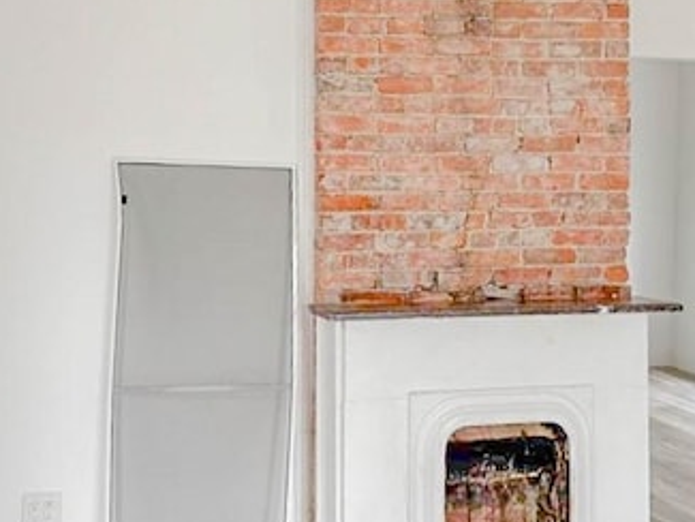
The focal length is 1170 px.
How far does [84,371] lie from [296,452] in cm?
74

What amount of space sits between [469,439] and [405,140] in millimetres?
1035

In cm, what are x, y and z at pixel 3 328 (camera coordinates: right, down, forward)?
(-108, 21, 373)

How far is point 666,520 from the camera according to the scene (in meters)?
5.04

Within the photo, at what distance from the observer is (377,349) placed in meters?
3.73

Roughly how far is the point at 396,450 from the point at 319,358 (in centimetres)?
39

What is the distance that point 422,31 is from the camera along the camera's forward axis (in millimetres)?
3816

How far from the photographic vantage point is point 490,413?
3.85 meters

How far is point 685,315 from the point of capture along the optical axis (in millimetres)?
8932

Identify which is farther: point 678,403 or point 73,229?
point 678,403

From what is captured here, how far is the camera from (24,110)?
369cm

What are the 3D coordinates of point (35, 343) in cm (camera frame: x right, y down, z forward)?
(-98, 26, 376)

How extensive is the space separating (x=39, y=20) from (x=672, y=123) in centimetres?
629

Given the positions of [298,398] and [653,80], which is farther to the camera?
[653,80]

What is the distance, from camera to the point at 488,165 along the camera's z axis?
3.90 m

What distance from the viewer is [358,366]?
12.2 ft

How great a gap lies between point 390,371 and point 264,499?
1.98 feet

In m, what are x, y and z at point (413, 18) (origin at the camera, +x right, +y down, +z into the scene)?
(0.22, -0.80, 3.81)

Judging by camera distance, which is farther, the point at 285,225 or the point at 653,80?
the point at 653,80

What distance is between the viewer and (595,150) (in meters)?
3.99

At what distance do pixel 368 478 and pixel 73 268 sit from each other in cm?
115
